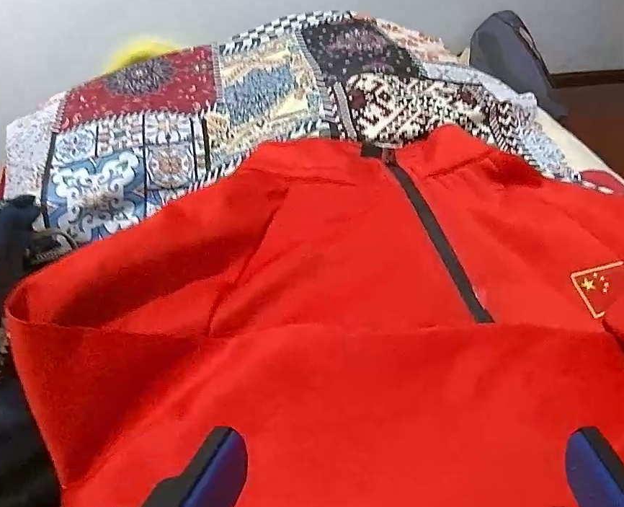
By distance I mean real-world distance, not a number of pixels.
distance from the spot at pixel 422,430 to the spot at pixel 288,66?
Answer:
About 55.4 cm.
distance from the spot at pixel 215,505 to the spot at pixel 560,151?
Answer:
About 55.0 cm.
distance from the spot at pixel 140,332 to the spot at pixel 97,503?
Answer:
About 10.1 cm.
